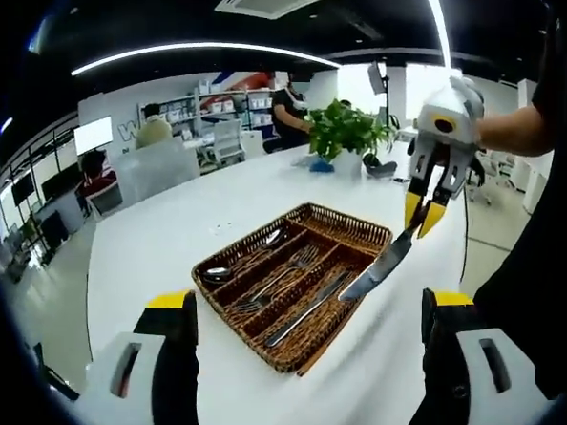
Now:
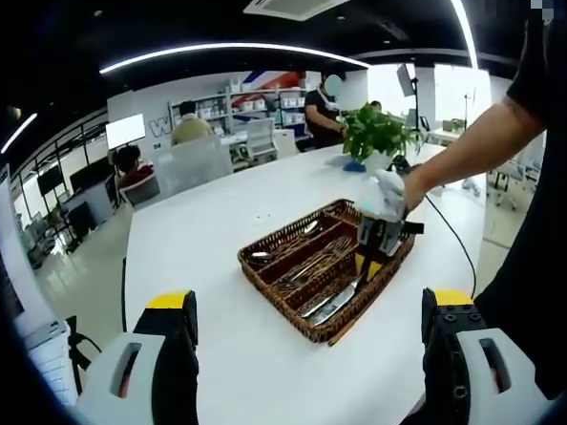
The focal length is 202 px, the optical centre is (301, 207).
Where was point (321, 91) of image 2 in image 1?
[289, 90]
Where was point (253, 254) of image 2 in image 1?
[209, 271]
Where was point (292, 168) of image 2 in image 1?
[258, 170]
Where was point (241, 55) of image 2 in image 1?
[210, 56]
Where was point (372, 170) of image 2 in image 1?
[341, 170]
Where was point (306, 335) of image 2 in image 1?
[272, 365]
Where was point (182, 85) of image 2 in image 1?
[152, 87]
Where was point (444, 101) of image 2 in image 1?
[415, 100]
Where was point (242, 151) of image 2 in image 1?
[210, 154]
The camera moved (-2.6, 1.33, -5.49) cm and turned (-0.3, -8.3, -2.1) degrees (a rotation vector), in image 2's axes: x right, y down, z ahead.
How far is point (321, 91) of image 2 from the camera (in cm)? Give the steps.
Match in image 1: (289, 90)
Lens distortion: too large to triangulate
Depth by eye: about 159.3 cm
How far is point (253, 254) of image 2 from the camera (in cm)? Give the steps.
Match in image 1: (209, 271)
Lens distortion: too large to triangulate
Depth by eye: about 42.6 cm
